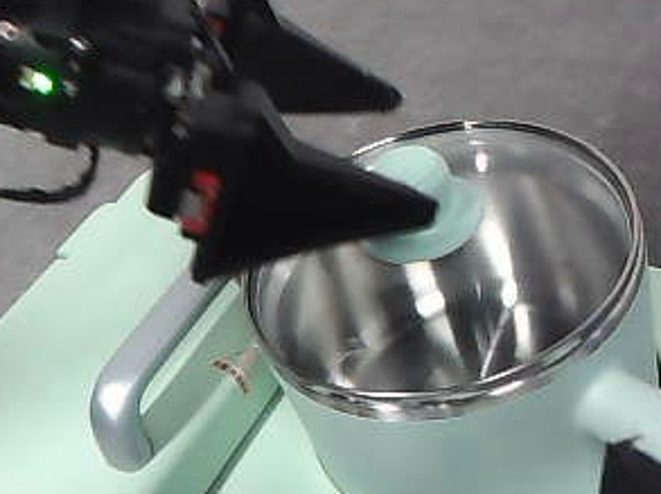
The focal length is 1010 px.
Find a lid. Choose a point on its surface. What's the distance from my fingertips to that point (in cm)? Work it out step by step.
Where the fingertips would meet: pixel (251, 480), depth ~ 12.3 cm
Lid: pixel (538, 244), depth ~ 39.3 cm
Ahead = object depth - fingertip depth = 39.3 - 12.3 = 27.0 cm
Right of the fingertips ~ 11.3 cm
Down from the fingertips ~ -2.6 cm
Straight-line distance = sqrt(ahead**2 + right**2 + down**2) = sqrt(27.0**2 + 11.3**2 + (-2.6)**2) = 29.4 cm
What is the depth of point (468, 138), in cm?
43.2
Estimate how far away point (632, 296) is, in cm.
35.9
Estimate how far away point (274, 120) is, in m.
0.341
